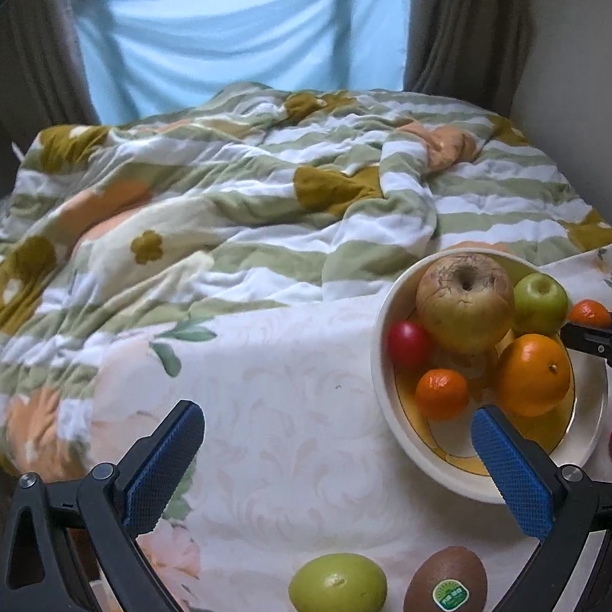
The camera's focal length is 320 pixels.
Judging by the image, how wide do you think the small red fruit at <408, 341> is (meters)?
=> 0.031 m
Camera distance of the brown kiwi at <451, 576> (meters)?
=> 0.125 m
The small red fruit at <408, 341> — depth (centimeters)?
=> 20.7 cm
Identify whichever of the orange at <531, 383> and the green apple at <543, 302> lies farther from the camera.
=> The green apple
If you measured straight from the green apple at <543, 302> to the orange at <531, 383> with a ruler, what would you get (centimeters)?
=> 6.8 cm
